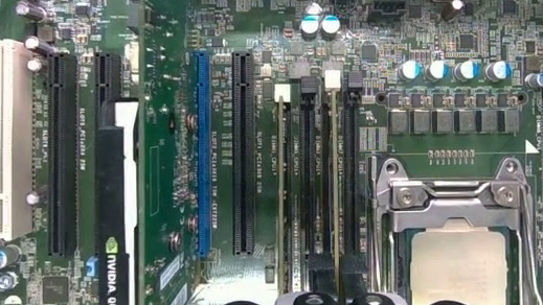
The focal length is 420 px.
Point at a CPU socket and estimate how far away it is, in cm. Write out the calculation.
Pixel: (458, 264)
Edges: (369, 243), (532, 244)
Size in the image = √((532 − 369)² + (244 − 243)²) = 163 px
True size ≈ 7.5 cm
Depth = focal length × true size ÷ size in the image = 420 × 7.5 ÷ 163 = 19.3 cm
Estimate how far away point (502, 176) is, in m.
0.191
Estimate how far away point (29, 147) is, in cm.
18.4
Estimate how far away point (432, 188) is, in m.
0.188
